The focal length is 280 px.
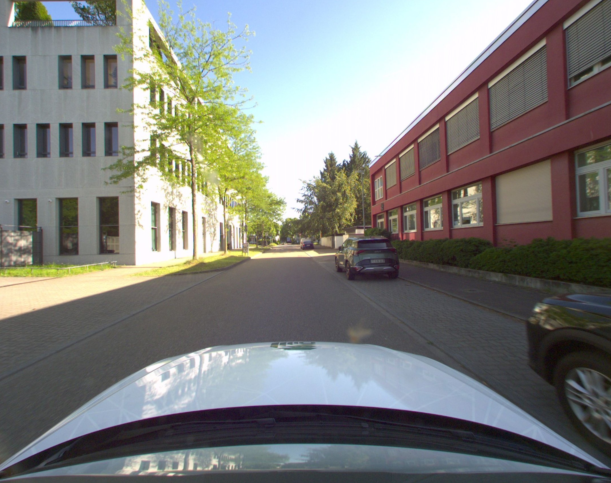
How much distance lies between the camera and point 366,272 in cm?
1030

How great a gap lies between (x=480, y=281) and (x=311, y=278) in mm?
5614

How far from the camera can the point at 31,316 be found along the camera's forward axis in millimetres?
5508

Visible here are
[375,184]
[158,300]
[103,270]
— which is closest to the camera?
[158,300]

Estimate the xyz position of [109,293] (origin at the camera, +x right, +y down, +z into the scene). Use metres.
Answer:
(-6.03, 1.57, 8.14)

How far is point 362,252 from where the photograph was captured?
32.8ft

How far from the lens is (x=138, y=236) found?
17951mm

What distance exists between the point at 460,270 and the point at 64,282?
15276 mm

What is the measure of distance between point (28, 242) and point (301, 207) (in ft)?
104

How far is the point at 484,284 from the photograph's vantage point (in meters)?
8.38

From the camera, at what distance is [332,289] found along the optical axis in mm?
8520

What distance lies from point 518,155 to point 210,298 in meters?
11.1

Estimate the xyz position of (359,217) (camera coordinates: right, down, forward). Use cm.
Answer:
(862, -395, 4562)

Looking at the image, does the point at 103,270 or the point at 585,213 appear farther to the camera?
the point at 103,270

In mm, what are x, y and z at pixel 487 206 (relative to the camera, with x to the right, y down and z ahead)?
(7390, -1439, 11736)

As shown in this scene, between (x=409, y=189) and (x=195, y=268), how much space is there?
1463 cm

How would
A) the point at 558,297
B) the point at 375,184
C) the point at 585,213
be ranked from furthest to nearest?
the point at 375,184
the point at 585,213
the point at 558,297

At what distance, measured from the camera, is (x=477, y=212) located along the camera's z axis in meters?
12.5

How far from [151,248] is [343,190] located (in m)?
26.6

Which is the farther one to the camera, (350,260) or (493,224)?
(493,224)

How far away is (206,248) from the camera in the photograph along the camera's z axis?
109ft

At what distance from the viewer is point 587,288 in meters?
2.72

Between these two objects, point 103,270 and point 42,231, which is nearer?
point 103,270
